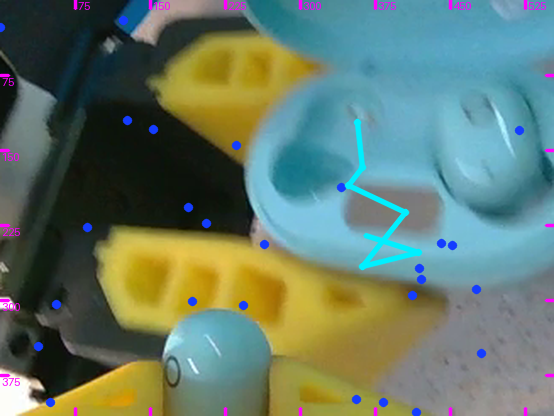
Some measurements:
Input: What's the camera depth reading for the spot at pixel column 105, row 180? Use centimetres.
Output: 16.0 cm.
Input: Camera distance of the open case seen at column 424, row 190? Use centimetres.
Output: About 11.1 cm from the camera.
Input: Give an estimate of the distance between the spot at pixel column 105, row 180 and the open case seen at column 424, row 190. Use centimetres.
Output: Close to 8.2 cm.
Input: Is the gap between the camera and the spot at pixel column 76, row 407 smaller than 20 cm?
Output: Yep
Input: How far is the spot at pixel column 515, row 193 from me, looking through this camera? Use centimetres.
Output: Depth: 10.6 cm.
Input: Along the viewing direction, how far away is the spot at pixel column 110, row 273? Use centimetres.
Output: Somewhere near 13.1 cm.
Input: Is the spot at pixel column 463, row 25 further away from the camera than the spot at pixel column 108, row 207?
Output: Nope
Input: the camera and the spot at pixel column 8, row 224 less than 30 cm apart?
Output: Yep
